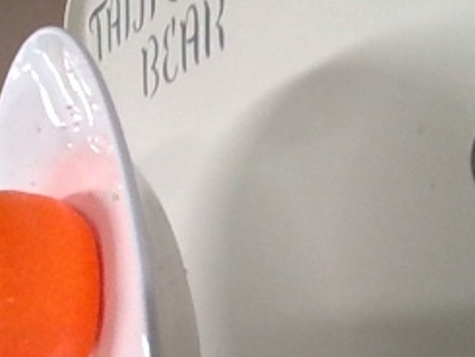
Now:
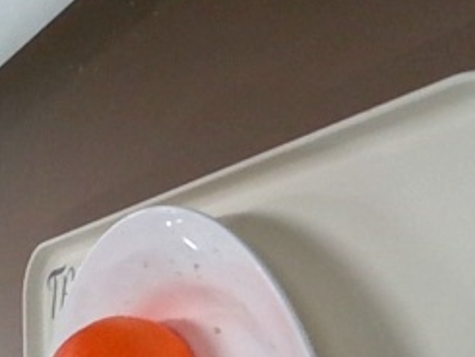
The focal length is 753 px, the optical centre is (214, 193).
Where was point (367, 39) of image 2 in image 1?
out of view
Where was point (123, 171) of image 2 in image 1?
out of view
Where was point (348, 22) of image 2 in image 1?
out of view
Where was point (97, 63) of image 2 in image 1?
out of view
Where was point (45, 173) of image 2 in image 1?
out of view
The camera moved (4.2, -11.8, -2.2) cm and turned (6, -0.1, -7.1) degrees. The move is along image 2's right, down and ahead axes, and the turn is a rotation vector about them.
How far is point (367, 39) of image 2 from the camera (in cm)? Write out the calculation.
Same point in image 1: out of view, so can't triangulate
Depth ≈ 27.5 cm
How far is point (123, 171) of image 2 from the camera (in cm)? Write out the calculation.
Same point in image 1: out of view, so can't triangulate
Depth ≈ 41.4 cm
